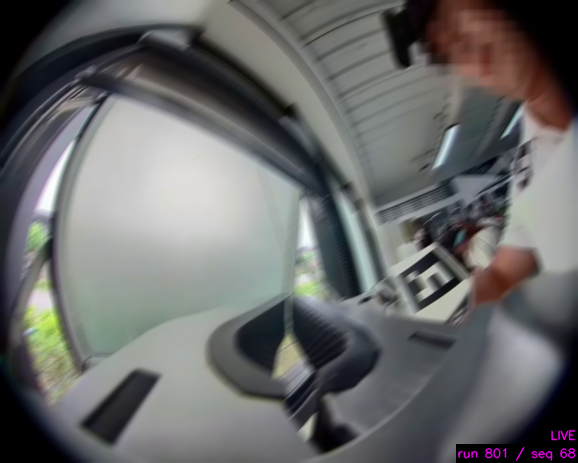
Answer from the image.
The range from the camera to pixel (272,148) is 53.6 cm.
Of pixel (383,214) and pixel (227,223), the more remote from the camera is pixel (383,214).
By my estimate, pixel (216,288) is 37.2 cm from the camera.
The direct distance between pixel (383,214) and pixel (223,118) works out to 492.1 cm.
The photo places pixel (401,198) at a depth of 359.5 cm.
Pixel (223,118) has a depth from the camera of 36.3 cm.
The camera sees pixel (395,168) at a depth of 239.7 cm.
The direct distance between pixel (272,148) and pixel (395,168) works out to 322.4 cm.
